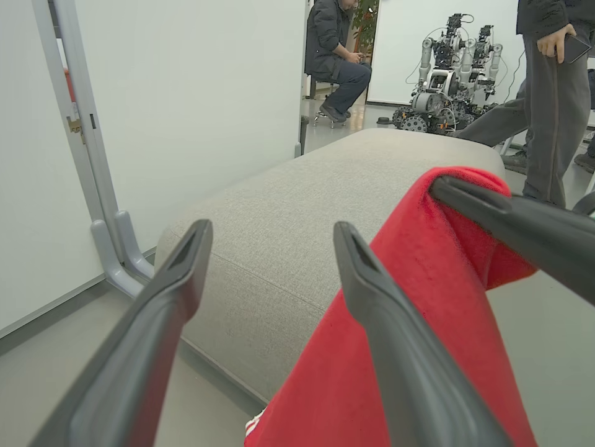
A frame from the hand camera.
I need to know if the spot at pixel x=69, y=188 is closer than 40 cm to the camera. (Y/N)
N
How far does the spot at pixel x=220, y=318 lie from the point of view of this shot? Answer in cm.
48.4 cm from the camera.
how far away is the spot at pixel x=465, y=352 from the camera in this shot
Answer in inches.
About 5.0 in from the camera.
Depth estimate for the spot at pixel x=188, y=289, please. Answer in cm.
It's roughly 7.7 cm from the lens.
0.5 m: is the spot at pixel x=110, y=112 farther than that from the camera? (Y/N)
Y
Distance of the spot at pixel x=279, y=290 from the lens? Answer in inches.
The camera is 17.1 in from the spot at pixel x=279, y=290.
